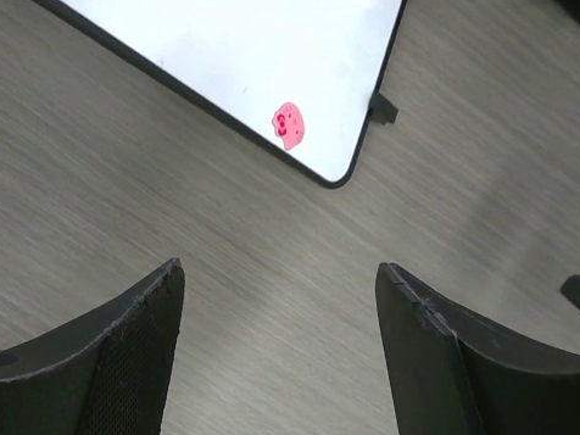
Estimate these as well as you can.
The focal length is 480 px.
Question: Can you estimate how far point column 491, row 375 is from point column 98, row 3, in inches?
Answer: 8.5 inches

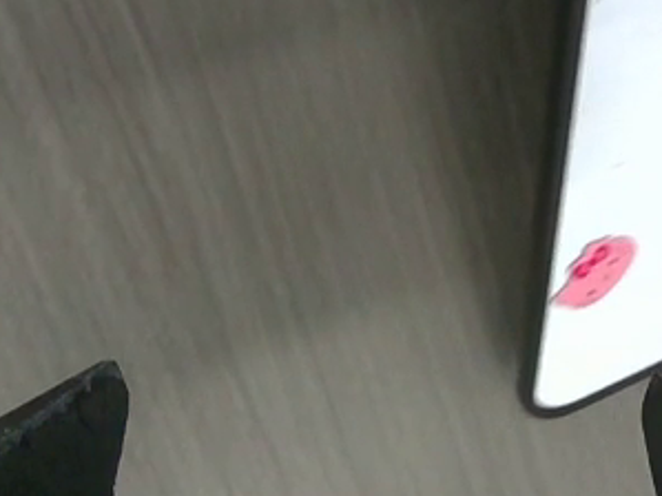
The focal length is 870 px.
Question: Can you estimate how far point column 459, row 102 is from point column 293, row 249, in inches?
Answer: 3.2 inches

